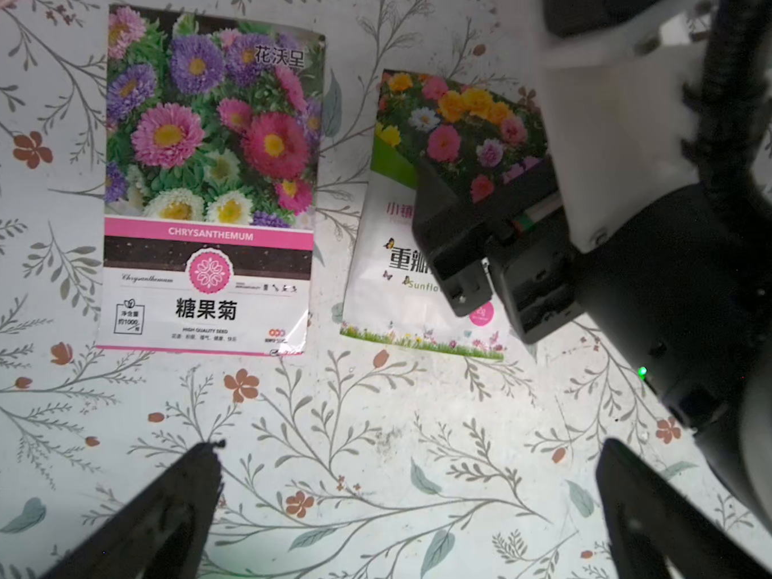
Which side edge, left or right, could the chrysanthemum packet near (214, 85) reach only after the longer sideways trip?
(A) left
(B) right
Answer: B
Drawing a vertical divider line midway between the chrysanthemum packet near (214, 85) and the sunflower packet near (444, 123), which side of it is the chrysanthemum packet near (214, 85) on, left or right?
(A) left
(B) right
Answer: A
